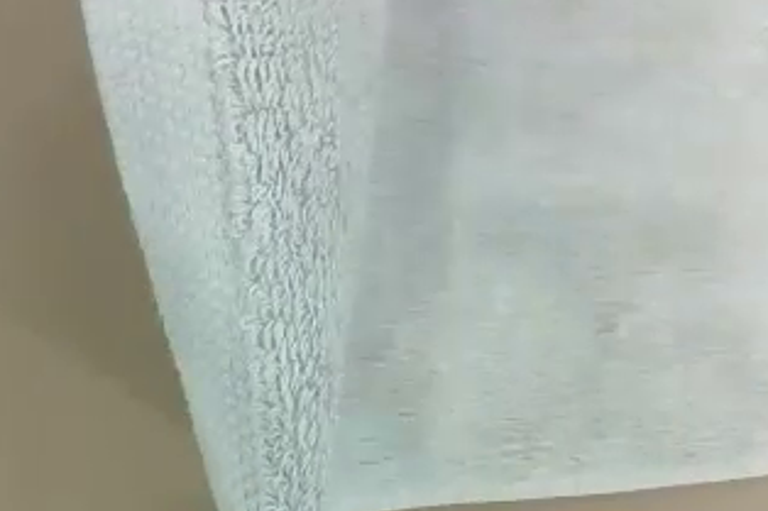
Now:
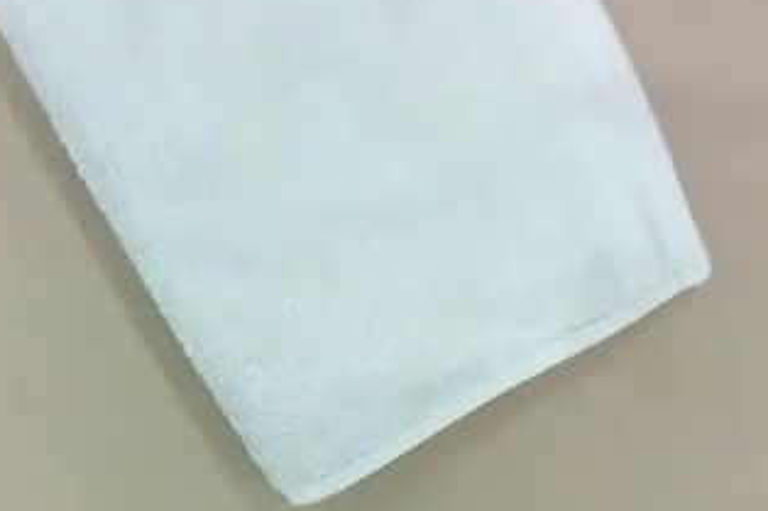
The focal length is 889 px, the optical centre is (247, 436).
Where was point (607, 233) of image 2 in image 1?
out of view
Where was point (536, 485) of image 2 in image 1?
out of view
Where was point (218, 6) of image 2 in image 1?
out of view
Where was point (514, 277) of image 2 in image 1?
out of view
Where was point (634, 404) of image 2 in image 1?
out of view
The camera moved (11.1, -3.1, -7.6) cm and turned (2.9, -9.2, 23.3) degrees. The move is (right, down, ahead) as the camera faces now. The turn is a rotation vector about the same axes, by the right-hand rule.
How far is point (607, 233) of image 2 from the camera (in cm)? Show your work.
In image 1: out of view, so can't triangulate
Depth by eye: about 29.0 cm
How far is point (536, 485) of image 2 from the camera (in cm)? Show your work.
In image 1: out of view, so can't triangulate
Depth by eye: about 31.8 cm
